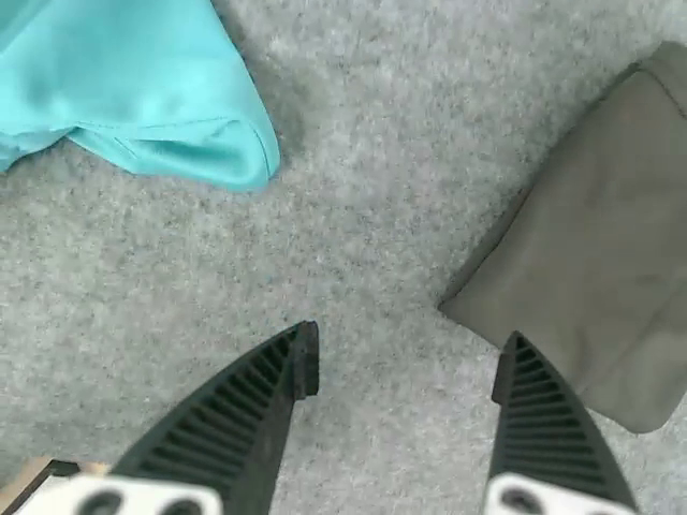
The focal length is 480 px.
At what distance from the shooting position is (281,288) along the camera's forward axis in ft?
0.87

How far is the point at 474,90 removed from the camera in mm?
257

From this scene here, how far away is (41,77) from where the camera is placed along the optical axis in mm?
203

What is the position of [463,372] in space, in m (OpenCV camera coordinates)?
(0.066, 0.069, 0.292)

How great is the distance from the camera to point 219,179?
0.23 meters

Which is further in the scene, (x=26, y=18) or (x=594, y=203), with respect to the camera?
(x=594, y=203)

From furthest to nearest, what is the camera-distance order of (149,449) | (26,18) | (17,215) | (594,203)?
(594,203) > (17,215) > (26,18) > (149,449)

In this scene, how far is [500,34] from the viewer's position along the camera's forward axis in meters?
0.25

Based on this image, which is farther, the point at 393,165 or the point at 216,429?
the point at 393,165

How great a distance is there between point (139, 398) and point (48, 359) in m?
0.05

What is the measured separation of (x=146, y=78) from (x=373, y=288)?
5.95 inches

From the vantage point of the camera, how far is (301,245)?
26.1 centimetres

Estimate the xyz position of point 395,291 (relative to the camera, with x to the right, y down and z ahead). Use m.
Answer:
(0.023, 0.019, 0.275)

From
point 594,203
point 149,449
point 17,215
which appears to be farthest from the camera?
point 594,203

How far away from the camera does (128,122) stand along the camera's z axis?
0.21m

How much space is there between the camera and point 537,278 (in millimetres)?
271

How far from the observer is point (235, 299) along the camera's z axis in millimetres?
261

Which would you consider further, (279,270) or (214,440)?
(279,270)

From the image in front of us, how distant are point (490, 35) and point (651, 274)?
0.17m

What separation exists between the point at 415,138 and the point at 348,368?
0.441 ft

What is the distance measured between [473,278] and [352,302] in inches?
2.71

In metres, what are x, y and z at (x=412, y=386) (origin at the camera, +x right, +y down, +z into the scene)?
(0.035, 0.077, 0.289)

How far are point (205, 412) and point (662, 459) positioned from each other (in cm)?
35.3
